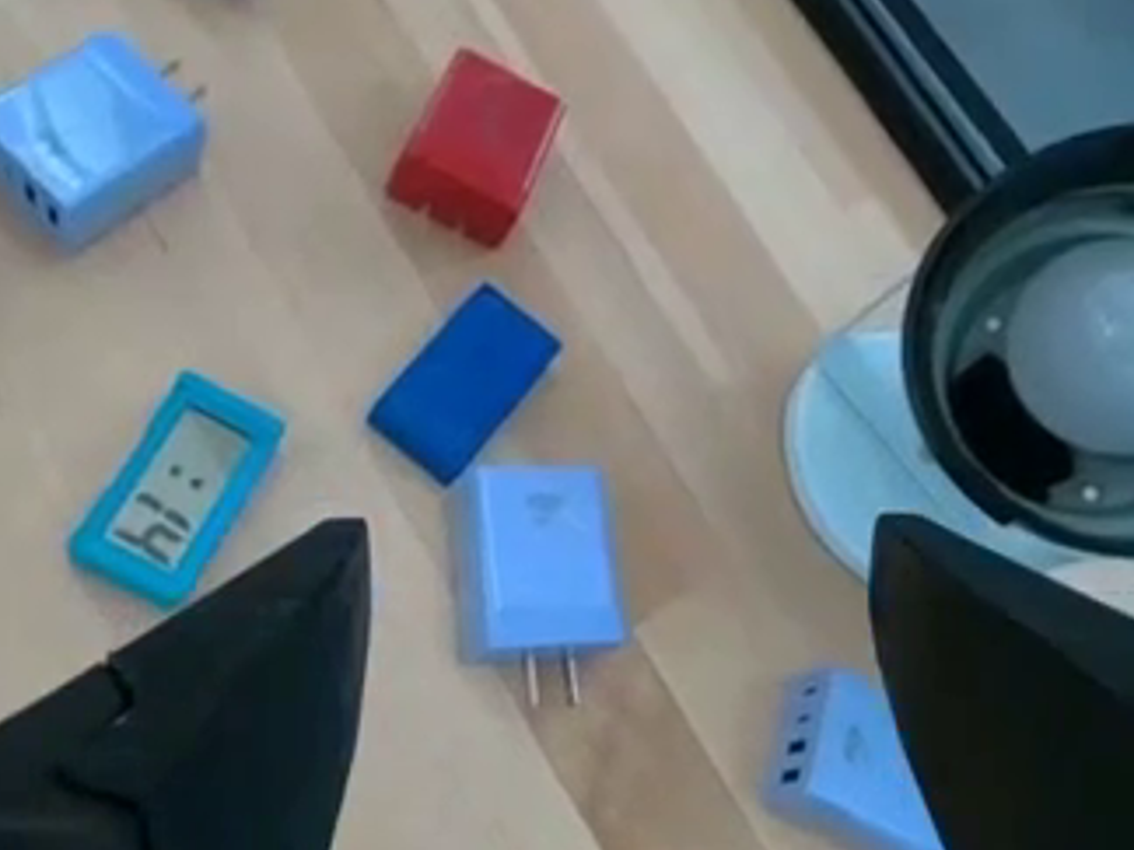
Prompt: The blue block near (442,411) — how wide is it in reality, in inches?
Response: 1.4 inches

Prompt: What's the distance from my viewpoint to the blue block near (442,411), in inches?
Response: 14.1 inches

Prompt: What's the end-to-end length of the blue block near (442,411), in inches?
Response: 2.5 inches

